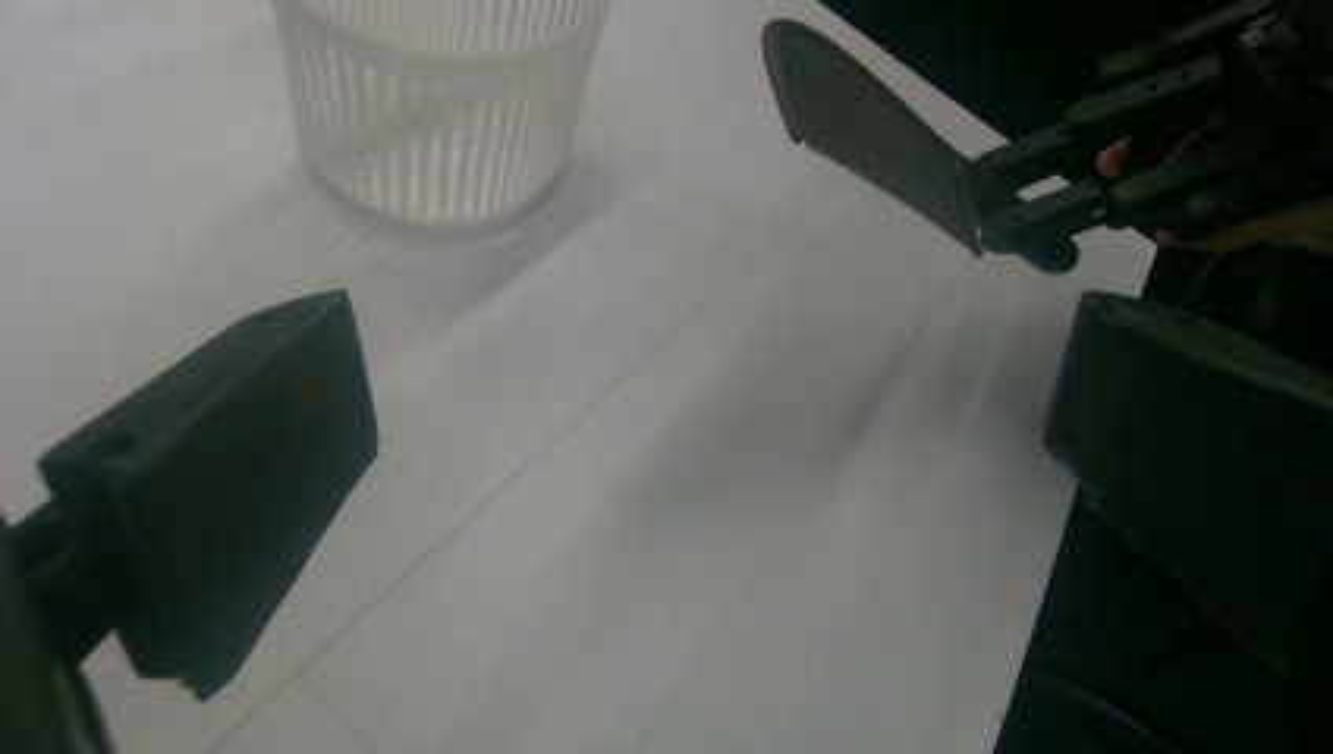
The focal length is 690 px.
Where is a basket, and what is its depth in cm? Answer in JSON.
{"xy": [438, 95], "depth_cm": 23.1}
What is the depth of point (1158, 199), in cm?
23.7
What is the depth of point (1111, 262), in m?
0.471
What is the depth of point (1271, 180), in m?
0.225
